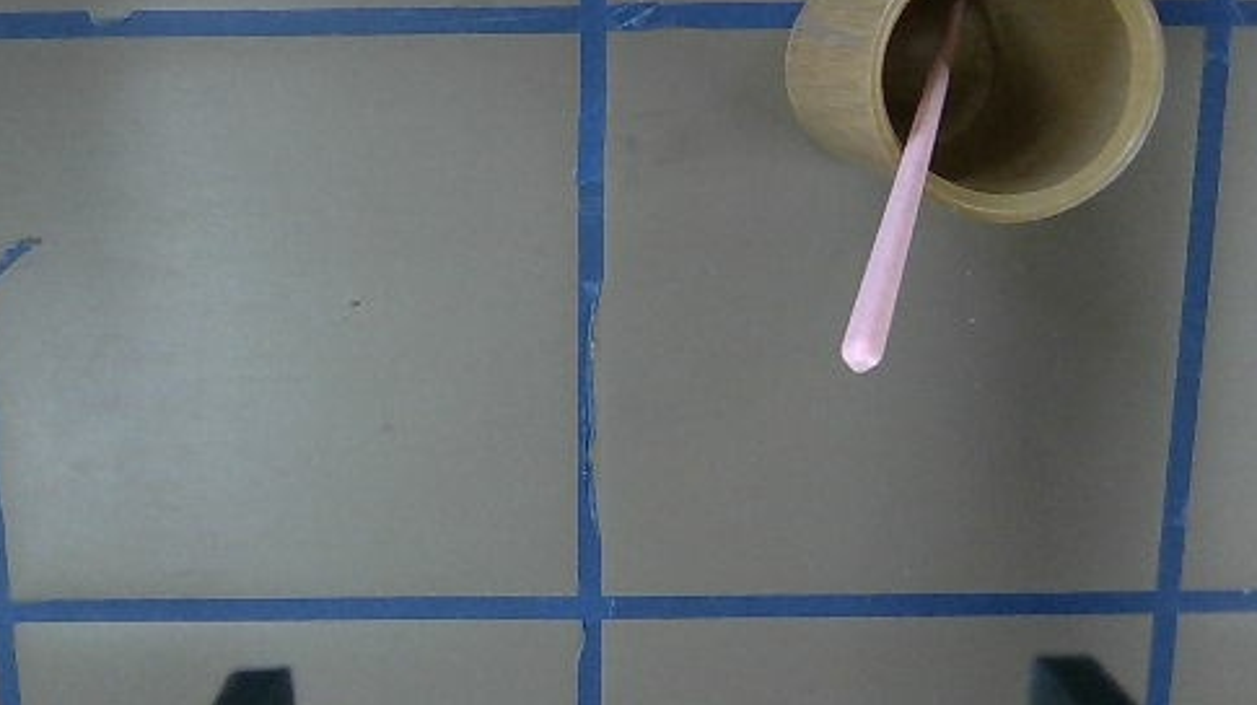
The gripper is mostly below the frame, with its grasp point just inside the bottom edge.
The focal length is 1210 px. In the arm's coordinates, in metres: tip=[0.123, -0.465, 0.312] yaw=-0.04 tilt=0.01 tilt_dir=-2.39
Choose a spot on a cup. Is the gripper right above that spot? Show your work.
Cup: at (1058, 73)
Going straight down, the gripper lands at: (601, 308)
Gap right in the image ~ 0.149 m
Gap up in the image ~ 0.086 m
Image right, in the arm's axes = (cos(yaw), sin(yaw)) = (cos(-0.04), sin(-0.04)) = (0.999, -0.040)
Image up, in the arm's axes = (-sin(yaw), cos(yaw)) = (0.040, 0.999)
Move = gap right * image right + gap up * image up = 0.149 * (0.999, -0.040) + 0.086 * (0.040, 0.999) = (0.152, 0.080) m
Target = tip + move = (0.123, -0.465) + (0.152, 0.080) = (0.275, -0.385) m
Distance to move = sqrt(0.152**2 + 0.080**2) = 0.172 m
Lined up (within 0.02 m)? 0.172 >= 0.02, so no
